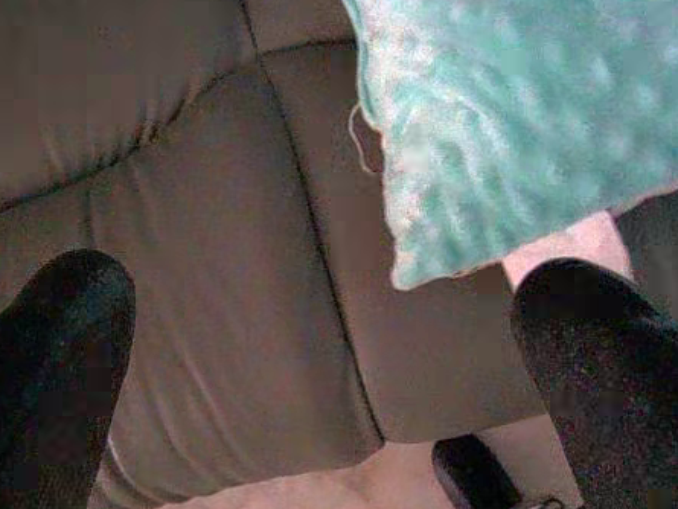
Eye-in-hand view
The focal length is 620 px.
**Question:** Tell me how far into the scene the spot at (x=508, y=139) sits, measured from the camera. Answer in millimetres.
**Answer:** Roughly 236 mm.

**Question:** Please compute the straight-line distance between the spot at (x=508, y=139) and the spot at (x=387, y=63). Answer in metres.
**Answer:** Roughly 0.075 m in a straight line.

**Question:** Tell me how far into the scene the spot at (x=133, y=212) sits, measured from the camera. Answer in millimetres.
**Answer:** Around 367 mm.

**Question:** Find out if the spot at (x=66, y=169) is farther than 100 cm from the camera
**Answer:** no

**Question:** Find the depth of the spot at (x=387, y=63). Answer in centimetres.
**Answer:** Its depth is about 28.1 cm.

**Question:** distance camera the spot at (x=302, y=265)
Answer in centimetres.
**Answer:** About 33.8 cm.

